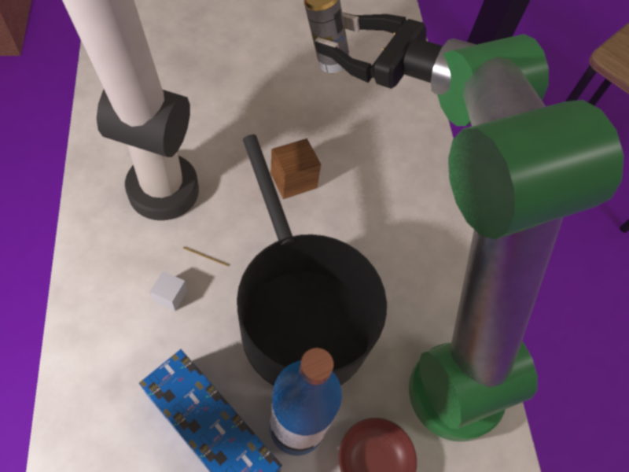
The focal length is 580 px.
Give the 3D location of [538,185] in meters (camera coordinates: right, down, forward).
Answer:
(0.183, -0.042, 0.477)

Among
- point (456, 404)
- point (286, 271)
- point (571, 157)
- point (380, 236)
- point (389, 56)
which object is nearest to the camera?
point (571, 157)

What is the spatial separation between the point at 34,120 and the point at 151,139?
1.376m

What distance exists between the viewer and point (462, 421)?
0.707 metres

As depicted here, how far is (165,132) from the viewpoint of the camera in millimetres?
761

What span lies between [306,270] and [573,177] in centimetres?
49.1

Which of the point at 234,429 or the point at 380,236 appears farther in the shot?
the point at 380,236

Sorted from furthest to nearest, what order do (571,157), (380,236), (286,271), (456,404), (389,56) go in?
(380,236)
(286,271)
(389,56)
(456,404)
(571,157)

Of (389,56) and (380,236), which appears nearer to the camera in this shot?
(389,56)

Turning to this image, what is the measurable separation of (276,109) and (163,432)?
588 millimetres

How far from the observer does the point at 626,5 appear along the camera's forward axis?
247.2 centimetres

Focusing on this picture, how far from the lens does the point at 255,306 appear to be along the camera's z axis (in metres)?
0.878

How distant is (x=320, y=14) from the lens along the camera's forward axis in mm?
850

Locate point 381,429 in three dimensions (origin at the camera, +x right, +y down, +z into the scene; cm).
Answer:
(9.2, 26.4, 79.7)

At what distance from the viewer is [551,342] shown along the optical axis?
1.702 metres

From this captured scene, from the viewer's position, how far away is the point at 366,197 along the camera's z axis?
3.263 ft

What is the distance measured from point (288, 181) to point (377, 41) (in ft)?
1.403

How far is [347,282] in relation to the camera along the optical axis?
891mm

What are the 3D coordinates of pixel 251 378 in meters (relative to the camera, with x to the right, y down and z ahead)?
(-0.090, 0.203, 0.829)

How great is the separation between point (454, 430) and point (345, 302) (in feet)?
0.785

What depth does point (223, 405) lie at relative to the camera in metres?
0.742

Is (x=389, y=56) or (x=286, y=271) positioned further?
(x=286, y=271)

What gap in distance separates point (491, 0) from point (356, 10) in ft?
3.351
